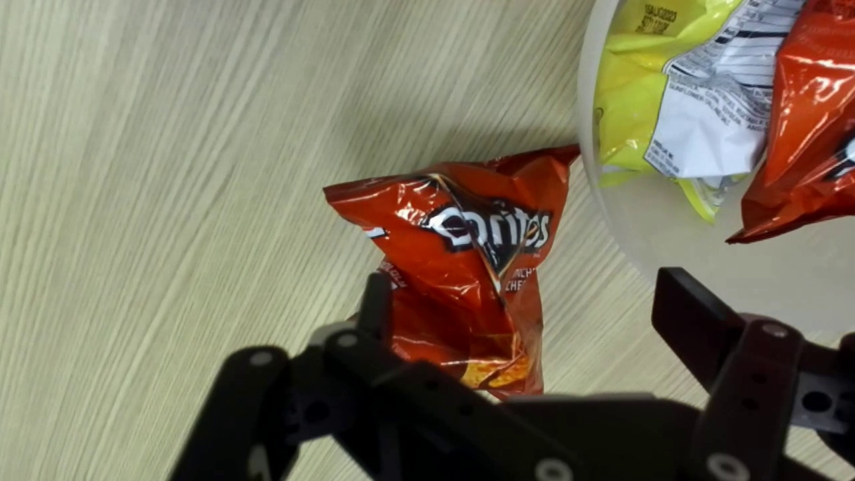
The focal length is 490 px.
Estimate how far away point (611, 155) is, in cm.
17.8
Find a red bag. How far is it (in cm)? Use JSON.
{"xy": [815, 127], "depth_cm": 17.4}
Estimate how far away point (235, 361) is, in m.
0.107
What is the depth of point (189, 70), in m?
0.243
